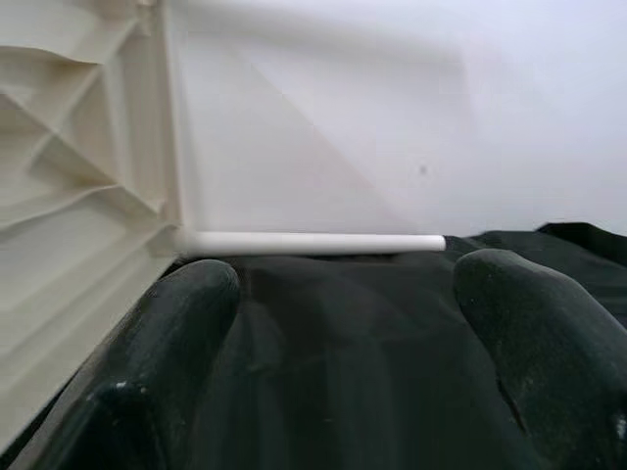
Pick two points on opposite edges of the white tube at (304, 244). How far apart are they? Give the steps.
Actual span ≈ 36.2 cm
Endpoints: (177, 242), (444, 248)
Apparent span = √((444 − 177)² + (248 − 242)²) = 267 px
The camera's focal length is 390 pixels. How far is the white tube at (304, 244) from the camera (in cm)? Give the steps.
Depth = focal length × actual span ÷ apparent span = 390 × 36.2 ÷ 267 = 52.9 cm
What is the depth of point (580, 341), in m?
0.061
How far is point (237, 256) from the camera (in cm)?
53.1
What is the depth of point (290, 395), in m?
0.255
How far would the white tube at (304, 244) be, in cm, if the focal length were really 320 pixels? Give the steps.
Depth = focal length × actual span ÷ apparent span = 320 × 36.2 ÷ 267 = 43.4 cm
